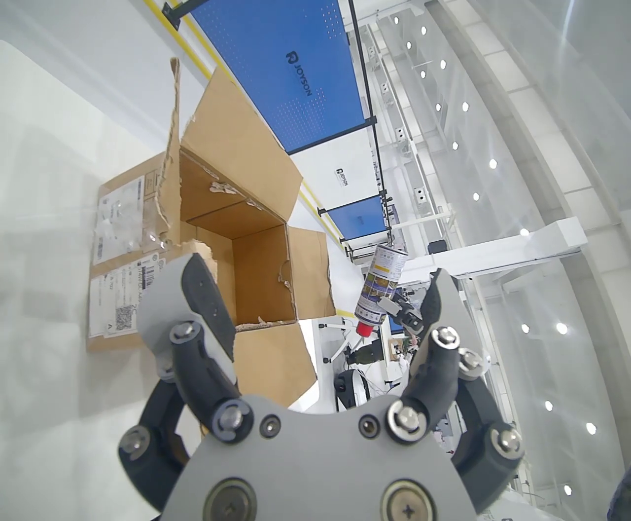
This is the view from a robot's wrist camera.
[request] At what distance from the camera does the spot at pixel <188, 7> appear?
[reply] 4.5 ft
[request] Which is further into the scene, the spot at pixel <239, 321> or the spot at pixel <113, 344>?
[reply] the spot at pixel <239, 321>
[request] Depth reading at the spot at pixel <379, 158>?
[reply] 9.3 ft
